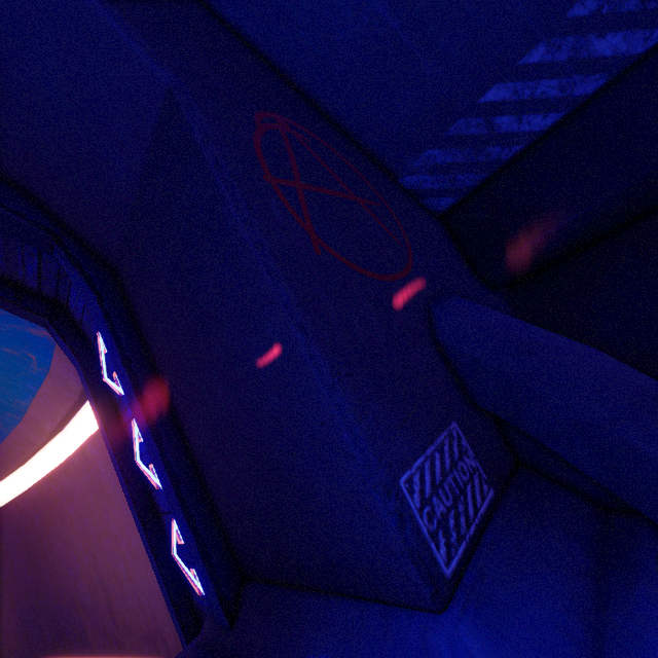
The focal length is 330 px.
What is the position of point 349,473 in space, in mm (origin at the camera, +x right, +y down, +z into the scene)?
(124, 891, 2029)

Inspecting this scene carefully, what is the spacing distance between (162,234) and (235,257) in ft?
3.72

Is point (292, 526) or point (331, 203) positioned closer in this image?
point (292, 526)

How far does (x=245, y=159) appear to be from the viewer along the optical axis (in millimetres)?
2443

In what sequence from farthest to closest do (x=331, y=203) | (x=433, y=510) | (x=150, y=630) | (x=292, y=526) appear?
1. (x=150, y=630)
2. (x=331, y=203)
3. (x=292, y=526)
4. (x=433, y=510)

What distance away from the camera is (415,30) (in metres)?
3.04

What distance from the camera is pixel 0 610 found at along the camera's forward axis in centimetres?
1323

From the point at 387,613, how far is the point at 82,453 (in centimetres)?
1008

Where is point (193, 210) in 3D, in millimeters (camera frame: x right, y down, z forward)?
(-1045, -918, 2543)

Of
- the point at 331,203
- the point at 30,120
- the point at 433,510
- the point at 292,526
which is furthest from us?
the point at 30,120

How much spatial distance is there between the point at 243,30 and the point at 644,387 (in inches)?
187

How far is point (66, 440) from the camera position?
34.6 ft

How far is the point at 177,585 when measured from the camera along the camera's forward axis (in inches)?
189

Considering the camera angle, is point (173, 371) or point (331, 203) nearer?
point (331, 203)

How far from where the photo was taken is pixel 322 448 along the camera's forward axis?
215cm

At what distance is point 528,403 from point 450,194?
9.15ft

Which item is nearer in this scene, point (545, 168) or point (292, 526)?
point (292, 526)

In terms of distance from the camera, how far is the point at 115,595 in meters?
9.46

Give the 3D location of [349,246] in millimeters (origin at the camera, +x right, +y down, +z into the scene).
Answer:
(171, -705, 2803)

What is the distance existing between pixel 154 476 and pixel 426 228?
4.98 m

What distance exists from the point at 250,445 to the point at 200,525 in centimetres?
148

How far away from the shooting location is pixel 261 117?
112 inches

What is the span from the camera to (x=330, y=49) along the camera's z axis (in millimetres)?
3232
